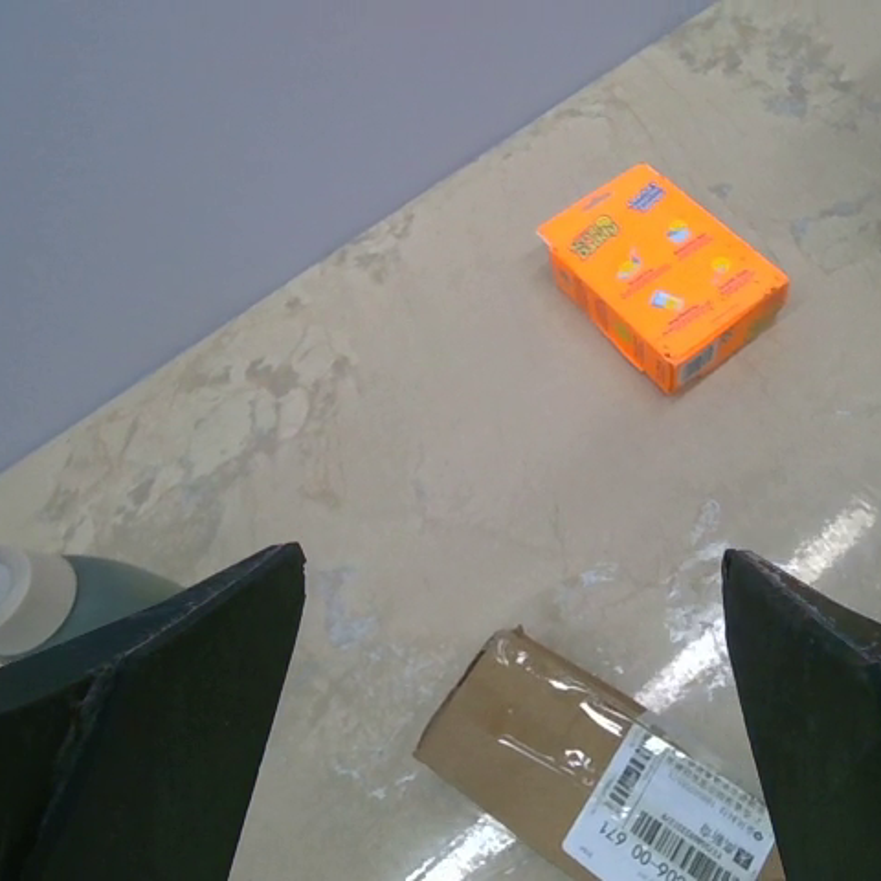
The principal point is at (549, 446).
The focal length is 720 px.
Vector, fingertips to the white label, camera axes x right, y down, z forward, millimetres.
58, 140, 167

